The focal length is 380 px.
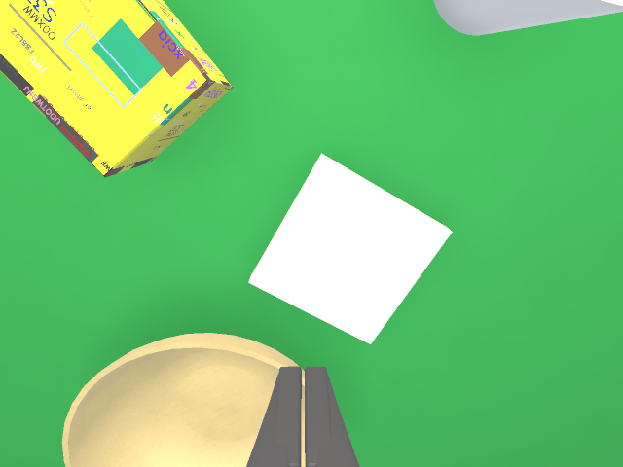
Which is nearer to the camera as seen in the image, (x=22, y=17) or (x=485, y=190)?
(x=22, y=17)

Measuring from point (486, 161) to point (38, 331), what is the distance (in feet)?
0.94

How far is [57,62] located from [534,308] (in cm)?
27.5

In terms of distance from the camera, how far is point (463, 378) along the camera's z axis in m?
0.25

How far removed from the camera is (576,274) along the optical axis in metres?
0.23

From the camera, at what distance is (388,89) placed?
19.5 centimetres

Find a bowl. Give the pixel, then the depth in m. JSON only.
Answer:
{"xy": [176, 405], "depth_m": 0.252}

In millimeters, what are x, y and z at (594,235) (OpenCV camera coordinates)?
(164, 1, 221)

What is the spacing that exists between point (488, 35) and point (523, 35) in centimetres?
1.7

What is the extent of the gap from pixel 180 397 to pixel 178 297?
0.233 feet

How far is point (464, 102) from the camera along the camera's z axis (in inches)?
7.78

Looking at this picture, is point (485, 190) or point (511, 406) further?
point (511, 406)

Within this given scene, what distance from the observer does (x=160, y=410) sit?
0.825 feet

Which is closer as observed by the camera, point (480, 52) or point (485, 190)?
point (480, 52)

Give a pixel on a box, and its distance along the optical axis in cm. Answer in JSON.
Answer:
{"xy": [109, 74], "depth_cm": 14.7}

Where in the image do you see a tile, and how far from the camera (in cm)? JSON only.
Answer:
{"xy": [348, 251], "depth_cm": 21.3}

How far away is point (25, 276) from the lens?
0.23 meters

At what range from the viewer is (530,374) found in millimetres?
251

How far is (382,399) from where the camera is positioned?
0.841ft

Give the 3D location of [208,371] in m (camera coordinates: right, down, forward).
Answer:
(-0.065, 0.088, 0.243)
